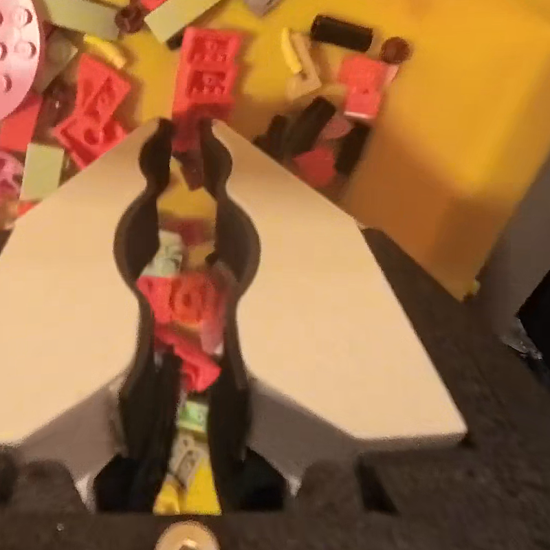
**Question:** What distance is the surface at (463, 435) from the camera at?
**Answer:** 0.073 m

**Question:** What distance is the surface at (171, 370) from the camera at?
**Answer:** 0.175 m

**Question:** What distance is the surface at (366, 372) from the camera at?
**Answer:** 0.078 m

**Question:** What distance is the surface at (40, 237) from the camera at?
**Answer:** 0.089 m

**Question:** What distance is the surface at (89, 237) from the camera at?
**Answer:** 0.090 m

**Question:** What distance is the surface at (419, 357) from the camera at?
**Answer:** 0.081 m

